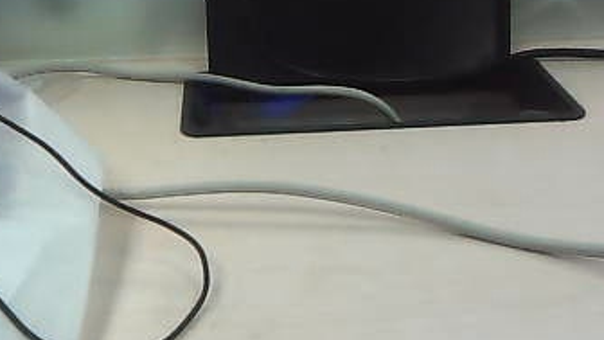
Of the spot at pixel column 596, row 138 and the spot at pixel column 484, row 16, the spot at pixel column 484, row 16 is higher.
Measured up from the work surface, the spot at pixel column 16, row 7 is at 0.047 metres.
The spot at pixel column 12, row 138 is 0.046 metres above the work surface.
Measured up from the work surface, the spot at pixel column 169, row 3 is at 0.045 metres.
